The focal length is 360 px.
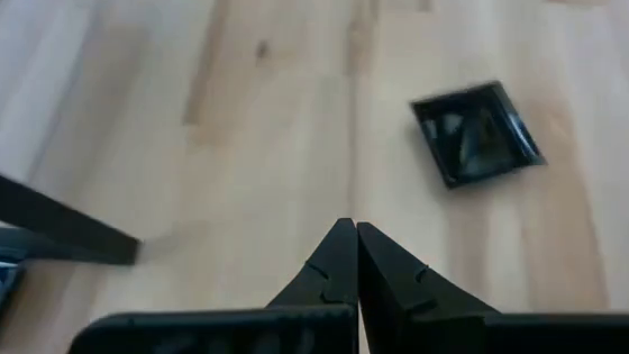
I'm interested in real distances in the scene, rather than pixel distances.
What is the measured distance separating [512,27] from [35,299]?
0.35m

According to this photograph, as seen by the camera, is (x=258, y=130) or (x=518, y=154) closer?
(x=518, y=154)

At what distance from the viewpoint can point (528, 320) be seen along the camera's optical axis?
3.5 cm

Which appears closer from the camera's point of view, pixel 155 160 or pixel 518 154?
pixel 518 154

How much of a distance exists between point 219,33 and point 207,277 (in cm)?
17.6

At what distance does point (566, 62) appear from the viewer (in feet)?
0.79

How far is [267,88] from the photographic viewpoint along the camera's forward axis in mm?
250

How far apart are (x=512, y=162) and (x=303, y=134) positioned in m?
0.13

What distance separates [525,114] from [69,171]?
0.974ft

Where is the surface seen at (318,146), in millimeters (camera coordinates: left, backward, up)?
(-3, -231, 19)

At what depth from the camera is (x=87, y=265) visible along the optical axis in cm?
21.3

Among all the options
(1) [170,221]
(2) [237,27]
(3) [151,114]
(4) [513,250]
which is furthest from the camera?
(2) [237,27]

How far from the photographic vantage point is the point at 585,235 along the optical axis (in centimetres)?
19.9

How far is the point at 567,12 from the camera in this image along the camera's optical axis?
25.6 cm

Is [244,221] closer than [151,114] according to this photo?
Yes

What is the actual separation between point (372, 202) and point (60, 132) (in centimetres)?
21.4

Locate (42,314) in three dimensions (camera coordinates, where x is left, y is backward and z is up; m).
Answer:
(0.151, -0.205, -0.076)

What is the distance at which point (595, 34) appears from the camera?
0.812ft

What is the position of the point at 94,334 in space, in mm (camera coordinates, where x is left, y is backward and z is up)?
(22, -37, -16)

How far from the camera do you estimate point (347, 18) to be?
26.8 cm

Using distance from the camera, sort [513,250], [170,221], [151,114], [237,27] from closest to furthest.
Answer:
[513,250] < [170,221] < [151,114] < [237,27]

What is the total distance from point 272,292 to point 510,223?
141 millimetres

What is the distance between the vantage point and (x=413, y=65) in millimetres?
249
